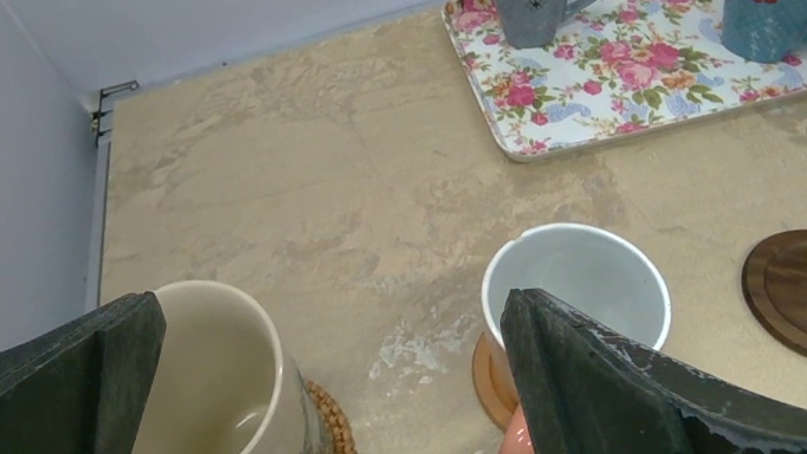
Q: If you stood in front of the camera facing into its lens, which hand would be on the side of the cream mug at pixel column 215, row 392: right or left?
A: Right
Q: After a pan to centre the cream mug at pixel column 215, row 392 that stops halfway, on which side of centre does the cream mug at pixel column 215, row 392 remain, right or left?
A: Left
